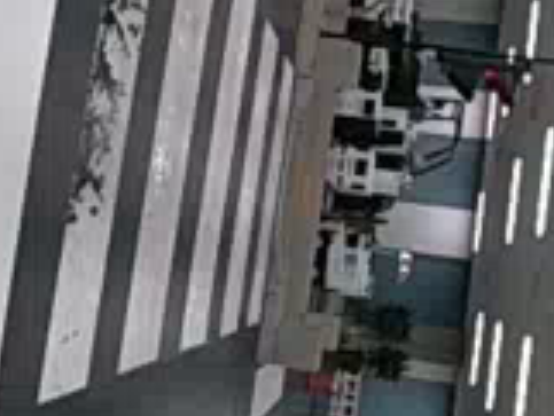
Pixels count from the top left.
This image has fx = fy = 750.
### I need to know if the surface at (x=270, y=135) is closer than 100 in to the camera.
no

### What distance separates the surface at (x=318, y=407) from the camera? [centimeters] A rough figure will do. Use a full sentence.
The camera sees the surface at (x=318, y=407) at a depth of 1388 cm.

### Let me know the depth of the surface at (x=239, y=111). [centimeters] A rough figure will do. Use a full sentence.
The surface at (x=239, y=111) is at a depth of 481 cm.

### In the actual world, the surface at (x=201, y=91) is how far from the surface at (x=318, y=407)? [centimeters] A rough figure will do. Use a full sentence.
The 3D distance between the surface at (x=201, y=91) and the surface at (x=318, y=407) comes to 1089 cm.

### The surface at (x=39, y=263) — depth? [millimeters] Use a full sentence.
Measured from the camera, the surface at (x=39, y=263) is 2398 mm away.

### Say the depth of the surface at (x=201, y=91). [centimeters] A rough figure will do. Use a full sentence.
Relative to the camera, the surface at (x=201, y=91) sits at a depth of 393 cm.

